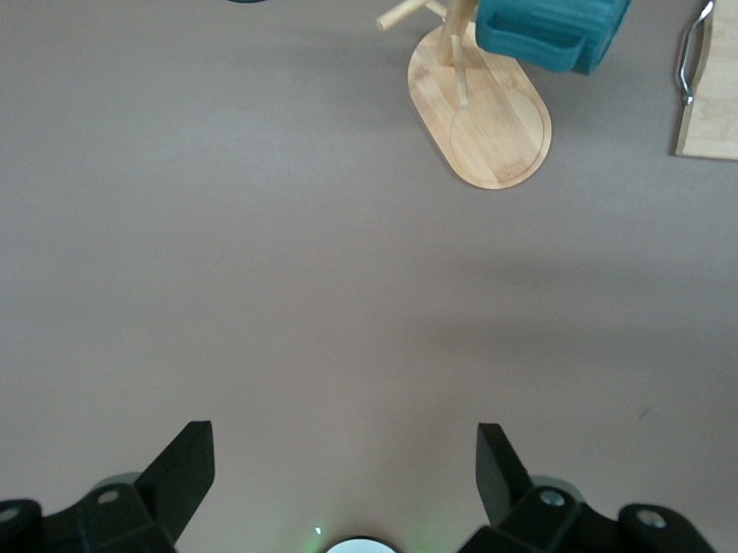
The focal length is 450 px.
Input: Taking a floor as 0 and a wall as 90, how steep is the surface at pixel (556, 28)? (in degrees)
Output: 40
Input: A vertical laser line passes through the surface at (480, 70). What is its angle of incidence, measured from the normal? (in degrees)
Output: 2
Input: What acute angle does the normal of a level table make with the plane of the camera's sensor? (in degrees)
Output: 80
